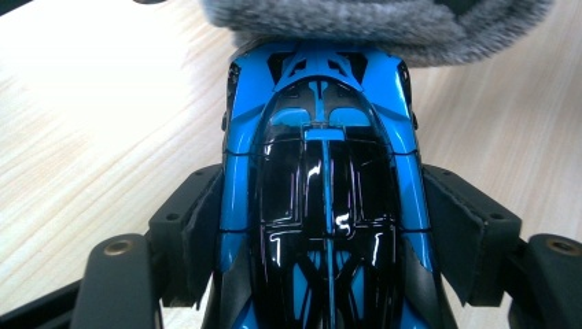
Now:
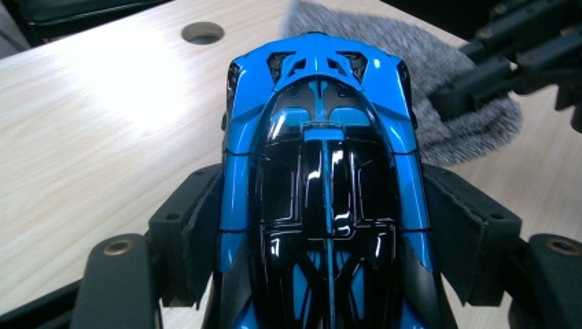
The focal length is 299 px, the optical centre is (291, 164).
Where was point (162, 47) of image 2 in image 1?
[110, 12]
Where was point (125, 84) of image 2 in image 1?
[72, 58]
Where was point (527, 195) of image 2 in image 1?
[535, 119]
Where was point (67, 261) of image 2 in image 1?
[25, 256]
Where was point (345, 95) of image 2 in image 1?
moved
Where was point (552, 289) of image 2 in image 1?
on the gripper
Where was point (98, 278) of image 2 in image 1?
on the gripper
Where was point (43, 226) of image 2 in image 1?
out of view
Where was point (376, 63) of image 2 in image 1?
moved
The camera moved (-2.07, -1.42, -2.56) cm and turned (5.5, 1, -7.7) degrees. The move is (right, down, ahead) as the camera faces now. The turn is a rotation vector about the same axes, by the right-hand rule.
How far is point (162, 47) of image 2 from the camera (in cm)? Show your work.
In image 1: (110, 12)
Lens distortion: small
With the camera's turn undone = (110, 12) rotated by (-5.5, -1, 7.7) degrees = (131, 23)
Disparity in x = 131 - 162 = -31 px
Pixels from centre = 131 - 291 = -160 px
Depth = (focal length × move right - pixels from centre × move ahead) / disparity = (299 × (-2.07) - (-160) × (-2.56)) / (-31) = (-618.93 - 409.6) / (-31) = -1028.53 / (-31) = 33.2 cm
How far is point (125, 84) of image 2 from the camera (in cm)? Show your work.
In image 1: (72, 58)
Lens distortion: small
With the camera's turn undone = (72, 58) rotated by (-5.5, -1, 7.7) degrees = (85, 60)
Disparity in x = 85 - 125 = -40 px
Pixels from centre = 85 - 291 = -206 px
Depth = (focal length × move right - pixels from centre × move ahead) / disparity = (299 × (-2.07) - (-206) × (-2.56)) / (-40) = (-618.93 - 527.36) / (-40) = -1146.29 / (-40) = 28.7 cm
